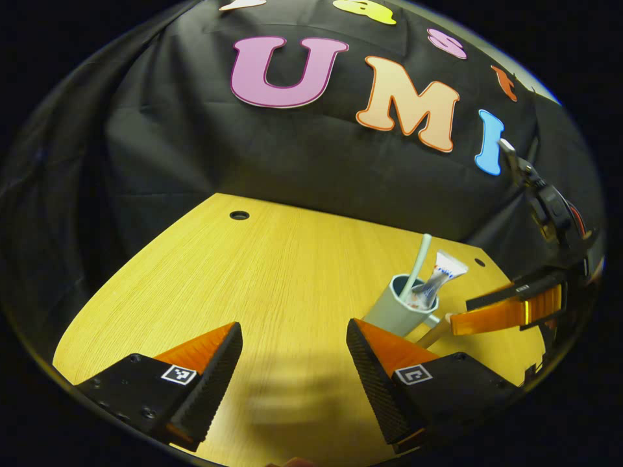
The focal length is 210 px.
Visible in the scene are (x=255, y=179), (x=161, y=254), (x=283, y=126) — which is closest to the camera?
(x=161, y=254)

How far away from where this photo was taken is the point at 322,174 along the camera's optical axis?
0.588 metres

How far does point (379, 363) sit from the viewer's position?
0.086 metres

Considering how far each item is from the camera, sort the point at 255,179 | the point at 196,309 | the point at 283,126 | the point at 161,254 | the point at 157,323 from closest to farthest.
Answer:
the point at 157,323 → the point at 196,309 → the point at 161,254 → the point at 283,126 → the point at 255,179

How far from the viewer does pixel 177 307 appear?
24.6 centimetres

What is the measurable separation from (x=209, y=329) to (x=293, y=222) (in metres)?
0.392

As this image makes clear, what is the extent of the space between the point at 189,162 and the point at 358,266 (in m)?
0.580

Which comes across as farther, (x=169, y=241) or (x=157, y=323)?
(x=169, y=241)

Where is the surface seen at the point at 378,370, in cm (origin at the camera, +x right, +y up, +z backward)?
(3.6, -7.8, -8.0)

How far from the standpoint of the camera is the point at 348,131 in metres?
0.510

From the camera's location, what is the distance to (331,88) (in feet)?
1.414

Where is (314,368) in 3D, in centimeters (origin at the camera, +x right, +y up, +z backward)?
(0.7, -19.6, -21.6)

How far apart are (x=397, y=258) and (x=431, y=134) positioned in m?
0.443

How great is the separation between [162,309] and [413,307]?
1.152ft

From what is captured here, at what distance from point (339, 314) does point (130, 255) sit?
2.697 feet

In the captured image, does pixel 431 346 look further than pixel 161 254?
No

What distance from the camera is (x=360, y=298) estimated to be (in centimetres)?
35.5

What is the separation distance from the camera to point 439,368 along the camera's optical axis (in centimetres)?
6.5

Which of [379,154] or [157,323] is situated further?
[379,154]

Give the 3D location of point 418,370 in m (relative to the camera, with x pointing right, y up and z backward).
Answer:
(0.052, -0.072, -0.067)

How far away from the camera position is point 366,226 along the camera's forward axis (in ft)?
2.134

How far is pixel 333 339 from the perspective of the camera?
0.868ft

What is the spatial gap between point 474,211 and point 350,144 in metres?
0.558
